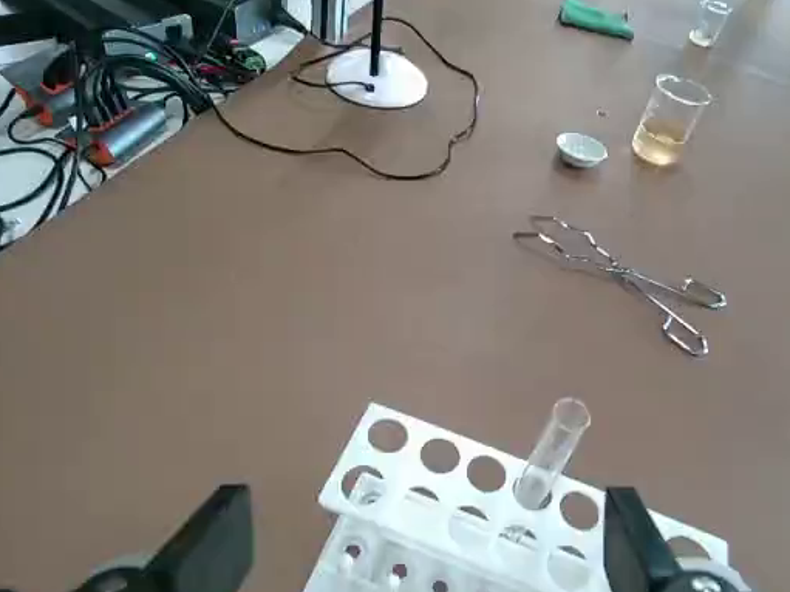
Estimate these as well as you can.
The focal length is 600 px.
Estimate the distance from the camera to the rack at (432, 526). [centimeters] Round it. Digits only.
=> 32
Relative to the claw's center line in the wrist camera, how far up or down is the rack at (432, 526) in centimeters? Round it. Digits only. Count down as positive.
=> +9
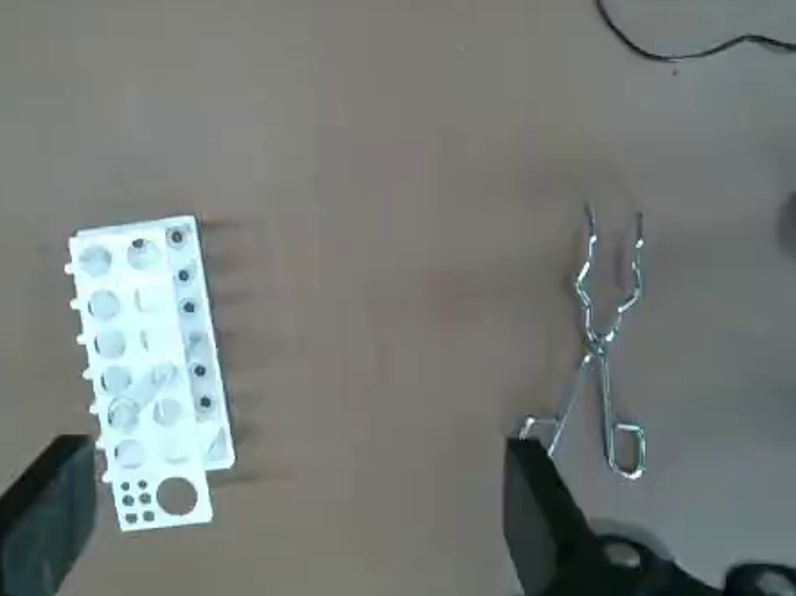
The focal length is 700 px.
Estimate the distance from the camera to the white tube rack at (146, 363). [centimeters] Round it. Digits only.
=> 50
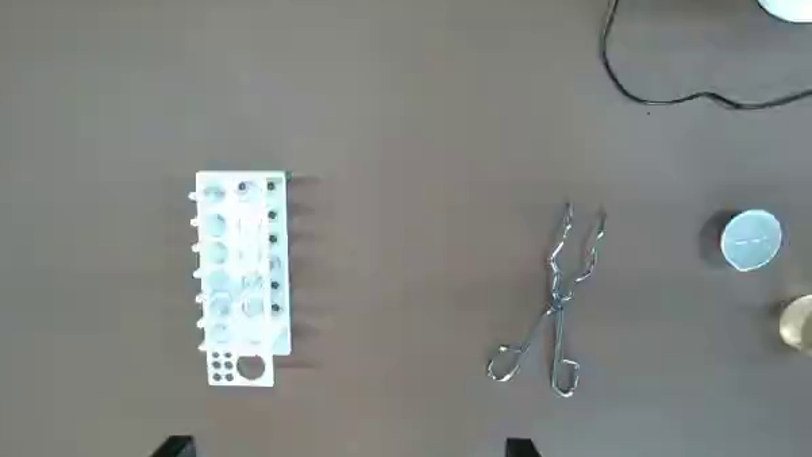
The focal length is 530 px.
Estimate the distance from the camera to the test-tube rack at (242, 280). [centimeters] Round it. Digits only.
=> 53
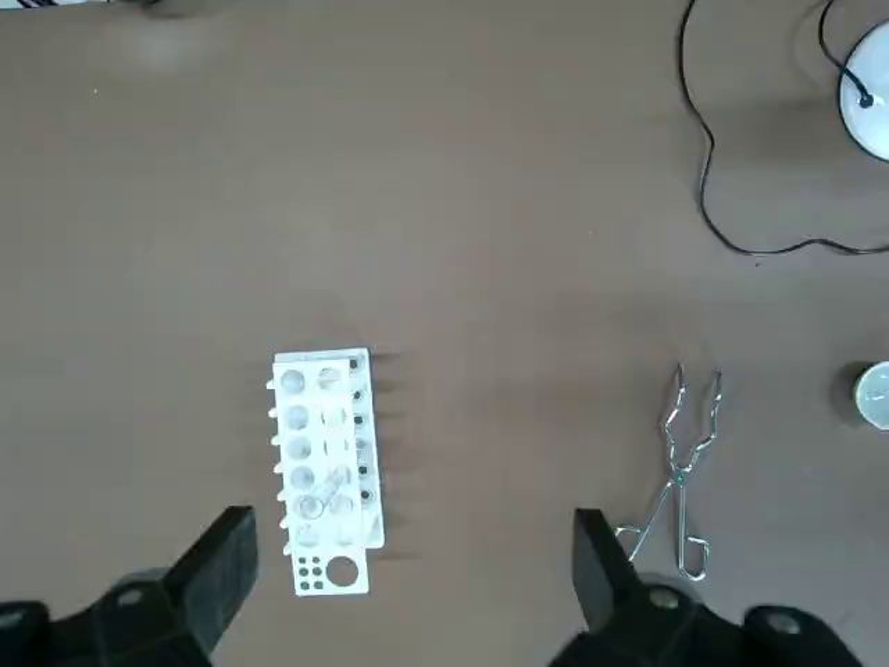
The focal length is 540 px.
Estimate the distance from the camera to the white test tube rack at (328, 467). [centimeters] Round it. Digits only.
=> 49
